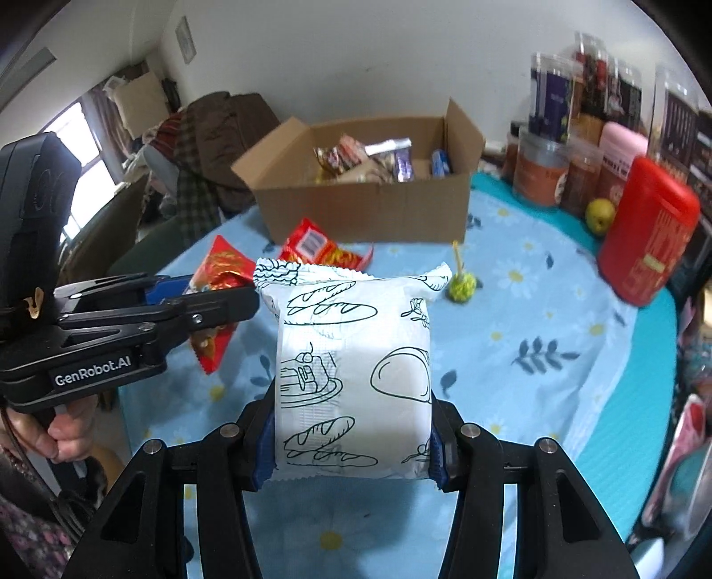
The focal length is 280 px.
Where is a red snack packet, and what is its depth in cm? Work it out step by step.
Position in the image: (307, 244)
Opposite edges: (288, 237), (362, 270)
Size in the image = √((362 - 288)² + (270 - 237)²) = 81 px
Physical size ≈ 7.6 cm
Distance = focal length × physical size / size in the image = 280 × 7.6 / 81 = 26.3 cm
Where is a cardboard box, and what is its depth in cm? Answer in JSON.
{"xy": [421, 209], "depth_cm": 24.6}
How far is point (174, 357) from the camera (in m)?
0.235
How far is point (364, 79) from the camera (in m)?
0.539
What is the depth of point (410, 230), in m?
0.270
